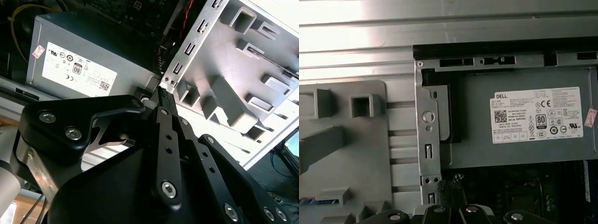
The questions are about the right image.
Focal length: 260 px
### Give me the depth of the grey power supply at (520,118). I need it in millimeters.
219 mm

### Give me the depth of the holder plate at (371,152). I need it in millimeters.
367 mm

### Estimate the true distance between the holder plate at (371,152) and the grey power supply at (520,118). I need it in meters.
0.227 m

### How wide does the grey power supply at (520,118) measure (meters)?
0.077 m

